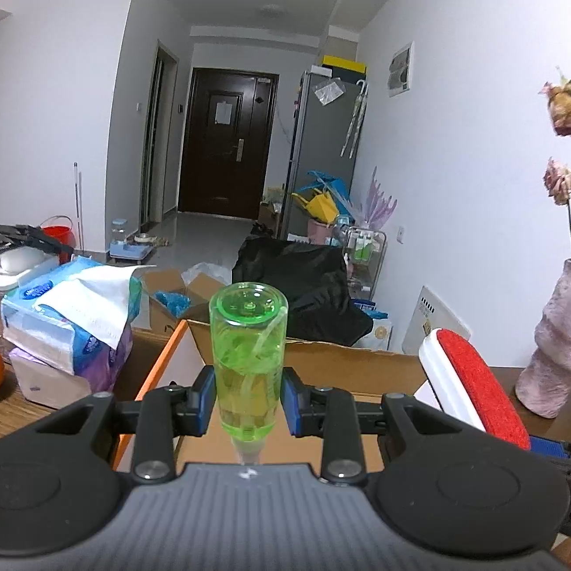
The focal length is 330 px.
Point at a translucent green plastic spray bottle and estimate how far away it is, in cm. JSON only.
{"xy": [237, 322], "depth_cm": 11.7}
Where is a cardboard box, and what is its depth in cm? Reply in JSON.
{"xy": [201, 290], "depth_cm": 181.7}
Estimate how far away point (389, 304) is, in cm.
168.8
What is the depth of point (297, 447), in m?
0.308
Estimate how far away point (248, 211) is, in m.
4.578
